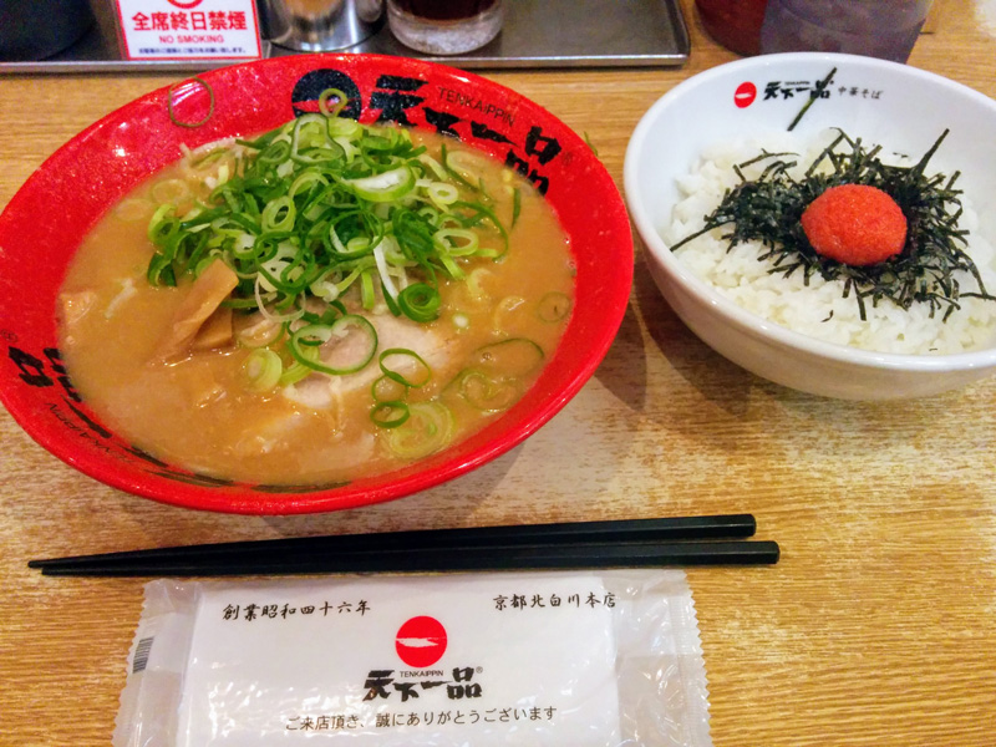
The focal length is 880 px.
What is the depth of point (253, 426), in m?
0.264
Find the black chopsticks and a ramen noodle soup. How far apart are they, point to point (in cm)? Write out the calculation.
Black chopsticks: at (457, 552), depth ≈ 26.2 cm
Ramen noodle soup: at (314, 303), depth ≈ 28.3 cm
Offset in the image plane ≈ 8.9 cm
Depth offset = 28.3 - 26.2 = 2.1 cm
Distance = √(offset in the image plane² + depth offset²) = √(8.9² + 2.1²) = 9.1 cm
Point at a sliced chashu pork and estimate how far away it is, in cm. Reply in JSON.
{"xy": [365, 377], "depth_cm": 27.5}
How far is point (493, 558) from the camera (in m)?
0.261
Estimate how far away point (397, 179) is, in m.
0.295
